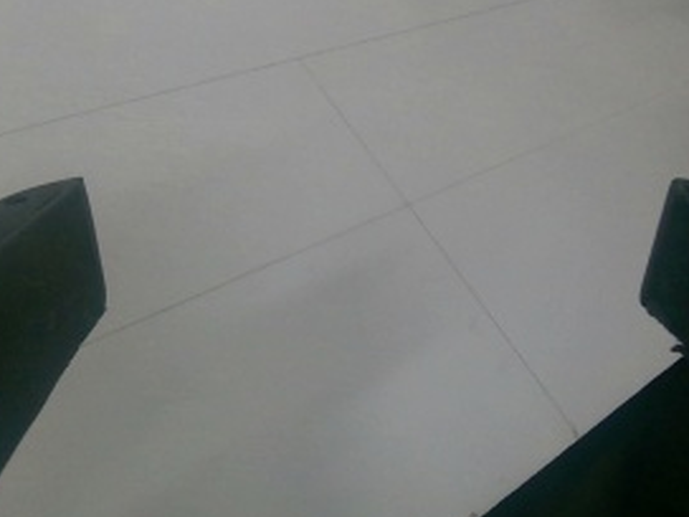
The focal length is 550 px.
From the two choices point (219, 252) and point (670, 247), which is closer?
point (670, 247)

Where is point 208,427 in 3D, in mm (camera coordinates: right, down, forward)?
(-42, 52, 168)

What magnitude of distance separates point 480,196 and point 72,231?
0.191 m

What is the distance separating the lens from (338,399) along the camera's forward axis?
7.18 inches

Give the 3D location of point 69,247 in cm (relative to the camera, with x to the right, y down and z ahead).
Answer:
(-4.0, -0.2, 7.8)

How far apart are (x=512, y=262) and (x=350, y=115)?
0.096 m

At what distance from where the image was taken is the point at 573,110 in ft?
0.935

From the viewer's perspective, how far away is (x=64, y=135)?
208 millimetres

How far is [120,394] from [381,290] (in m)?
0.096

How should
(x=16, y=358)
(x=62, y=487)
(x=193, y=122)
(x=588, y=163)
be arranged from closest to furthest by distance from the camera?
1. (x=16, y=358)
2. (x=62, y=487)
3. (x=193, y=122)
4. (x=588, y=163)

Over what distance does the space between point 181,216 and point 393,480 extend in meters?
0.118

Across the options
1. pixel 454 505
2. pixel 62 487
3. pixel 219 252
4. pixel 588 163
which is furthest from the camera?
pixel 588 163

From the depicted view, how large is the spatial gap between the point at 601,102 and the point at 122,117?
0.790 ft

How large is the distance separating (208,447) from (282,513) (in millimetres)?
29

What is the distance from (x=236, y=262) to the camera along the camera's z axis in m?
0.198

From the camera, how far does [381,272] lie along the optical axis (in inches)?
8.29

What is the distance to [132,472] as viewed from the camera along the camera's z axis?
0.157 metres

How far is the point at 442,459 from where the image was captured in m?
0.180

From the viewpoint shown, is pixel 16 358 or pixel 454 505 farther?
pixel 454 505

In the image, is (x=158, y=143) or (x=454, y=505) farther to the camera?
(x=158, y=143)

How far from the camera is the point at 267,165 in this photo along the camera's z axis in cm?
22.3

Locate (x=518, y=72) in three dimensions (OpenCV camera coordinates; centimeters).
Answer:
(9.2, -9.9, 29.0)

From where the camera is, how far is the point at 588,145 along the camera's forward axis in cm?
27.4
